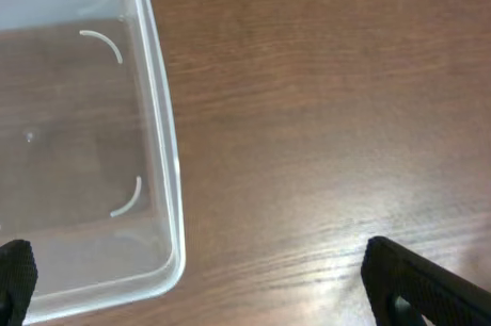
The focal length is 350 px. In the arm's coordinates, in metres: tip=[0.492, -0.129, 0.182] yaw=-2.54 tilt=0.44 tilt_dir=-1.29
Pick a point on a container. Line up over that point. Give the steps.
Container: at (19, 144)
Where the gripper would land: (165, 166)
Gap right in the image: about -0.111 m
Gap up in the image: about 0.018 m
Image right, in the arm's axes = (cos(yaw), sin(yaw)) = (cos(-2.54), sin(-2.54)) = (-0.824, -0.566)
Image up, in the arm's axes = (-sin(yaw), cos(yaw)) = (0.566, -0.824)
Move = gap right * image right + gap up * image up = -0.111 * (-0.824, -0.566) + 0.018 * (0.566, -0.824) = (0.102, 0.048) m
Goal = tip + move = (0.492, -0.129) + (0.102, 0.048) = (0.594, -0.081) m
Distance to move = sqrt(0.102^2 + 0.048^2) = 0.113 m
Lined up to begin with (within 0.02 m)? 0.113 >= 0.02, so no
